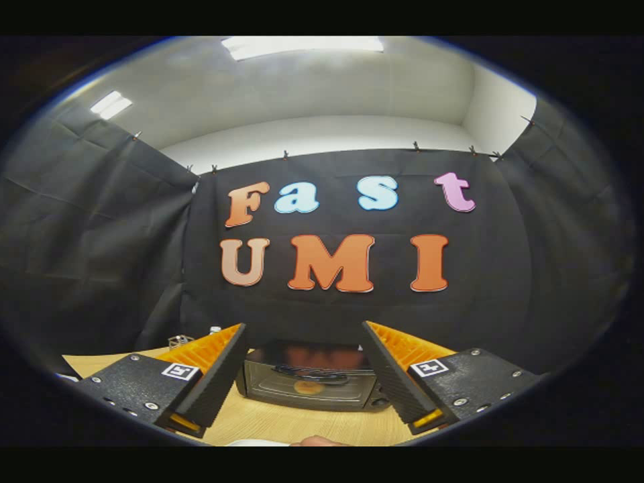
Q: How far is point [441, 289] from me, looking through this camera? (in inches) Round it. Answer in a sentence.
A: The depth of point [441, 289] is 34 inches.
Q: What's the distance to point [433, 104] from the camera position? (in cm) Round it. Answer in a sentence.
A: The range from the camera to point [433, 104] is 181 centimetres.
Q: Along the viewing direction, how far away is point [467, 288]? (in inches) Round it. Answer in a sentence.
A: Point [467, 288] appears at a camera distance of 32 inches.
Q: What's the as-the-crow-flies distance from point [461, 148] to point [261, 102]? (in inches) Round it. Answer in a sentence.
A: The segment joining point [461, 148] and point [261, 102] has a length of 87 inches.
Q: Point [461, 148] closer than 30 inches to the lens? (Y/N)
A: N
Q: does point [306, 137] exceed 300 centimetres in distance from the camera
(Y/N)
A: N
